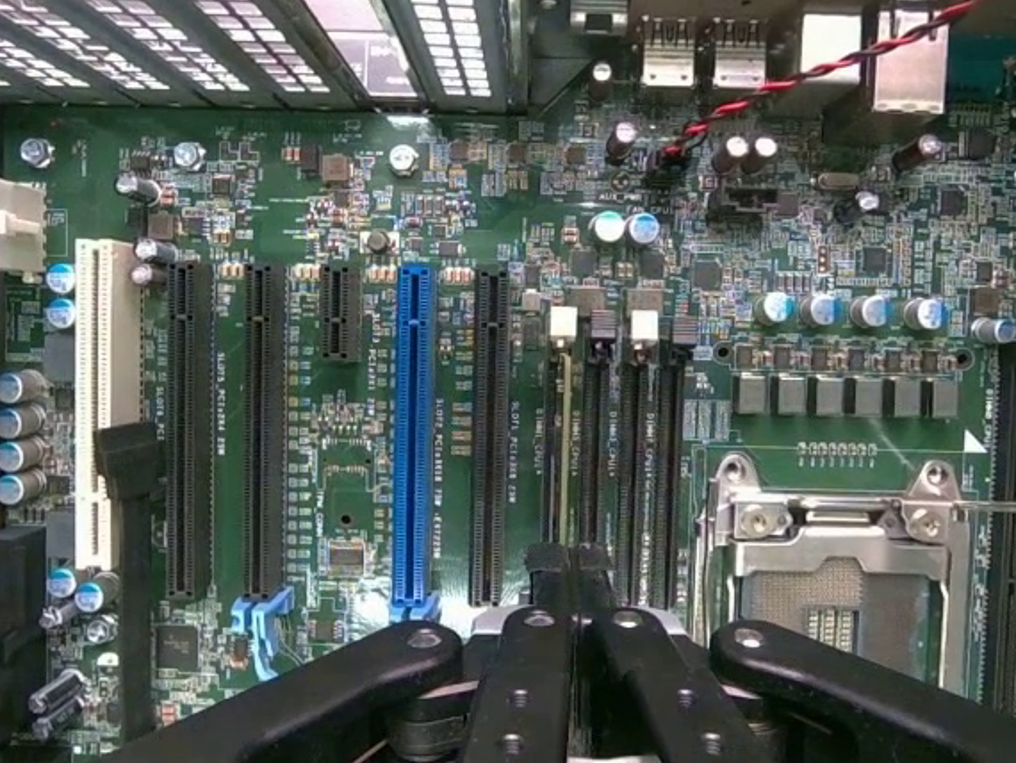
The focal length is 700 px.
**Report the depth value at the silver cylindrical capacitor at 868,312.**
18.5 cm.

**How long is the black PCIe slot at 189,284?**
9.1 cm.

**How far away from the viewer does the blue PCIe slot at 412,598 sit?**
18.7 cm.

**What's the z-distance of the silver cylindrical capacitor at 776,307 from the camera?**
18.6 cm.

